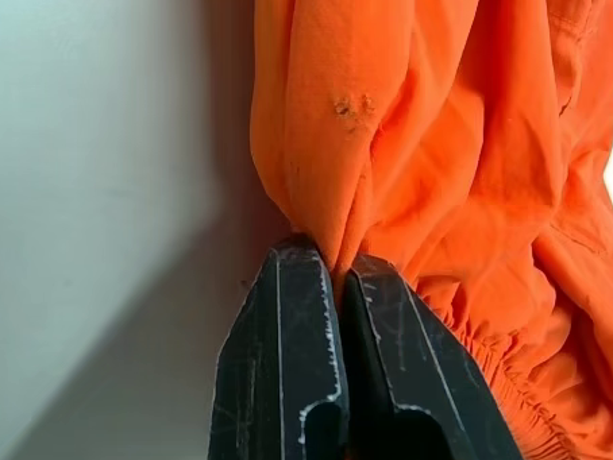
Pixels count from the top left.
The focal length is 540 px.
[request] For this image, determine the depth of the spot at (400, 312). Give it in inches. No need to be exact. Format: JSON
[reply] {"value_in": 3}
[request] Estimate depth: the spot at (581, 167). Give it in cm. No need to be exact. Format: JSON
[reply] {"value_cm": 20}
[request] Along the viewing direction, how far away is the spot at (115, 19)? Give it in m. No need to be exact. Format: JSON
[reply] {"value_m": 0.08}
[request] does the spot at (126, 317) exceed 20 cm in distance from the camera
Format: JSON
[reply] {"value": false}
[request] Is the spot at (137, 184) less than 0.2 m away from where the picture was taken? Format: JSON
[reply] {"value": true}
